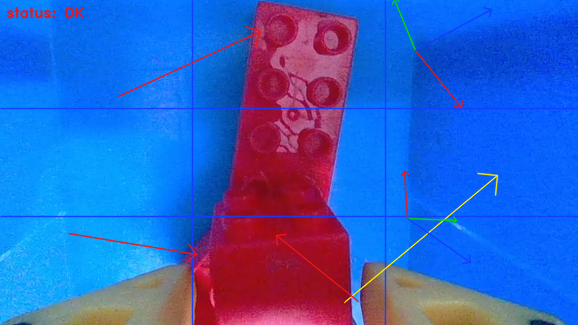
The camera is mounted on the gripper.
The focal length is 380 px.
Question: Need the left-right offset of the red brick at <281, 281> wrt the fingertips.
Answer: 1 millimetre to the right

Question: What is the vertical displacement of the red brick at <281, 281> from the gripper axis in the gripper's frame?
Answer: 7 millimetres up

